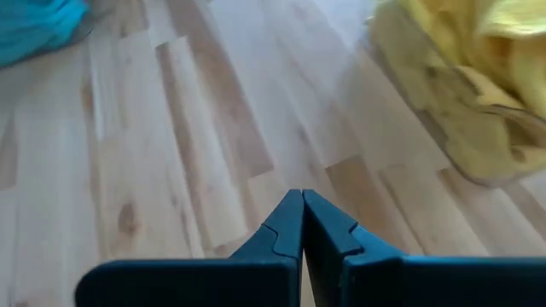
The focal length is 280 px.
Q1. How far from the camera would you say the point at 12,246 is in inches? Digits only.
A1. 10.6

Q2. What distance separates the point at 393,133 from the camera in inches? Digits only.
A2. 10.9

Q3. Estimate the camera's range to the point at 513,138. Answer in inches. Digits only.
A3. 7.5

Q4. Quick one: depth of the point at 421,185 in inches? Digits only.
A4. 9.9

